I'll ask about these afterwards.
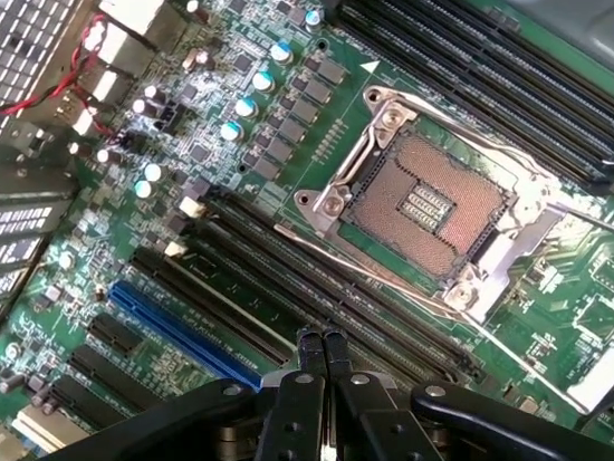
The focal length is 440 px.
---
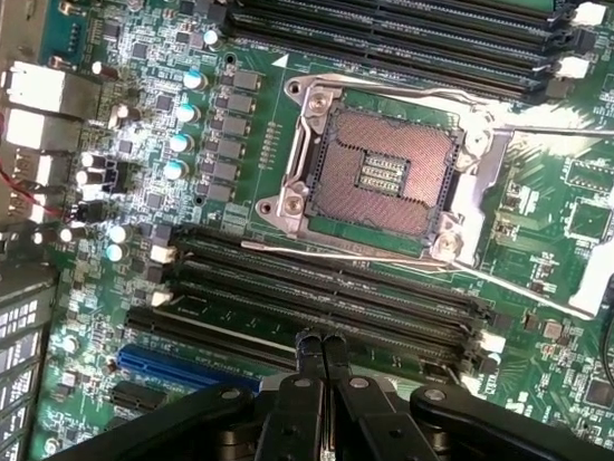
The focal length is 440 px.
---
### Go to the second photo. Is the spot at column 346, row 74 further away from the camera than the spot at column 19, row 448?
No.

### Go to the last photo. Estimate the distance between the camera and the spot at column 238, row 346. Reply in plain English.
The camera is 204 mm from the spot at column 238, row 346.

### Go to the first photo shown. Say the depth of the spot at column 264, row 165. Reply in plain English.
Roughly 197 mm from the viewpoint.

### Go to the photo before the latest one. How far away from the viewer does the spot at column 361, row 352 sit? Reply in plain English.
Maybe 207 mm.

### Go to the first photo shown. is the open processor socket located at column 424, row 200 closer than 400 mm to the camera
Yes.

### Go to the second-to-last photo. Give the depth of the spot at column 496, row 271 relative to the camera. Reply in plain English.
193 mm or so.

